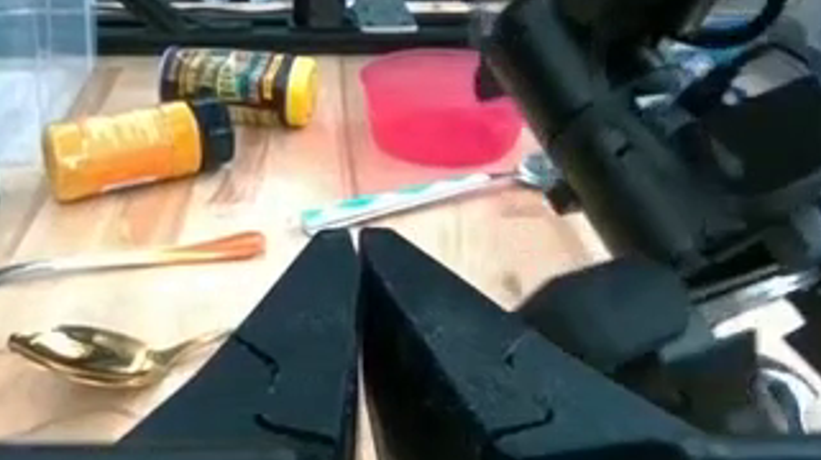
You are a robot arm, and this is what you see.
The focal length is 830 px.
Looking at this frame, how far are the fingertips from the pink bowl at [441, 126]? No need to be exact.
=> ~43 cm
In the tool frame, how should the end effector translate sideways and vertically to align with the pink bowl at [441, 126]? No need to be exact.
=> right: 8 cm; down: 13 cm
